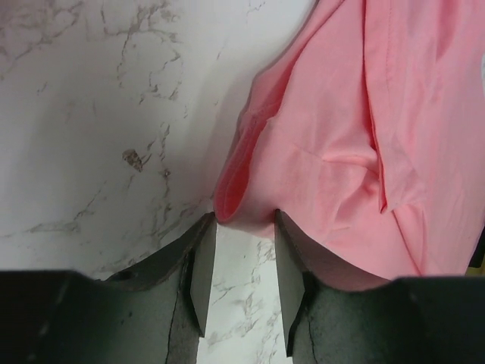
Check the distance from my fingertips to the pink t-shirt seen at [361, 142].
10.4 centimetres
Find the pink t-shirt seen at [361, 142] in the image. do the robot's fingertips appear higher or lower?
lower
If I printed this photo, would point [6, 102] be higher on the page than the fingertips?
yes
